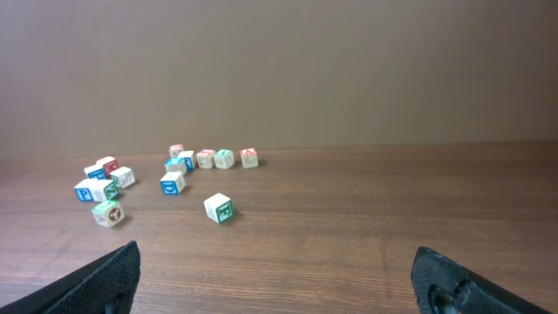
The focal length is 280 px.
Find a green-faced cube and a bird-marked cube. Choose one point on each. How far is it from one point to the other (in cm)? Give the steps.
Green-faced cube: at (103, 190), depth ~ 50.2 cm
Bird-marked cube: at (173, 183), depth ~ 50.5 cm
Offset across the image ~ 12.5 cm
Depth offset = 50.5 - 50.2 = 0.3 cm
Total distance = sqrt(offset across the image**2 + depth offset**2) = sqrt(12.5**2 + 0.3**2) = 12.5 cm
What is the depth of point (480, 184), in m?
0.451
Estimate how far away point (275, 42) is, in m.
0.557
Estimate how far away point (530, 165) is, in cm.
48.8
